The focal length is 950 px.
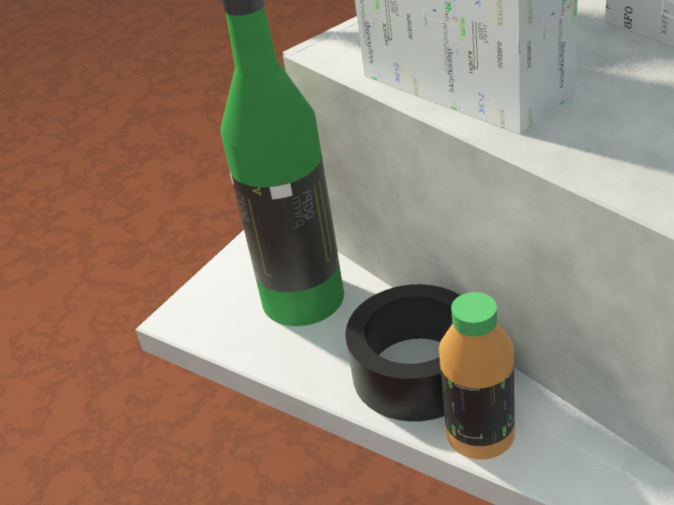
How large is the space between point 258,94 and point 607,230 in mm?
275

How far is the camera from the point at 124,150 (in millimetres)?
2319

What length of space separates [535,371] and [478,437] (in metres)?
0.090

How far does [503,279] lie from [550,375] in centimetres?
8.4

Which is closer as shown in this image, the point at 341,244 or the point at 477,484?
the point at 477,484

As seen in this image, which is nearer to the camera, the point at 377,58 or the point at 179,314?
the point at 377,58

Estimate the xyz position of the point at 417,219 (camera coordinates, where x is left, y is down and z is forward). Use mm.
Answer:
(-65, -27, 767)

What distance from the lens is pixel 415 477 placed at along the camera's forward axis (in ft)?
4.743

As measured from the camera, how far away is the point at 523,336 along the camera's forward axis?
28.75 inches

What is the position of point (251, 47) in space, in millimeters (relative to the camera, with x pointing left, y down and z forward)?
(63, -150, 690)

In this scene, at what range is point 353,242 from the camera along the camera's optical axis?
87.3 centimetres

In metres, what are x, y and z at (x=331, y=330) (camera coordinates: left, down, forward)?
(0.005, 0.068, 0.823)

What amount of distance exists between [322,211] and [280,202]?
0.145 feet

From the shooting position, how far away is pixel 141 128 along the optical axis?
239.3cm

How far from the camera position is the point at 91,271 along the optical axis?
6.415 ft

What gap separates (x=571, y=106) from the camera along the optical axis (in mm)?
686

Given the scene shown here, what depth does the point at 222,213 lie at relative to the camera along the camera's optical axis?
2.056 meters

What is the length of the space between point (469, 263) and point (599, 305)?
0.127 metres

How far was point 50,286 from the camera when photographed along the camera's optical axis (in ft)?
6.339

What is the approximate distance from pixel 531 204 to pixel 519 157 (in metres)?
0.033
